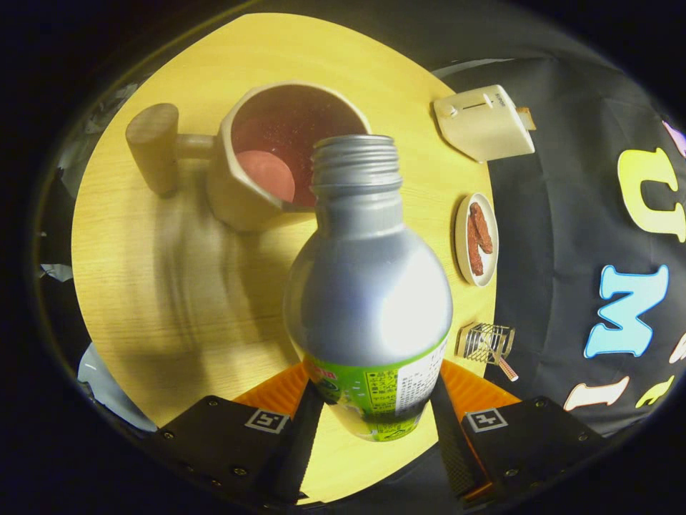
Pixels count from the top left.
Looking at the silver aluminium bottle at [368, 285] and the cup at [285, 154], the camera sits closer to the silver aluminium bottle.
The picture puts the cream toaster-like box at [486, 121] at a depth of 287 millimetres.
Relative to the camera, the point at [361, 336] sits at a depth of 66 millimetres.
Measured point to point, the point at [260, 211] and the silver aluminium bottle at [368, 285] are 90 millimetres apart.
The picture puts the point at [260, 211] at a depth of 126 millimetres.
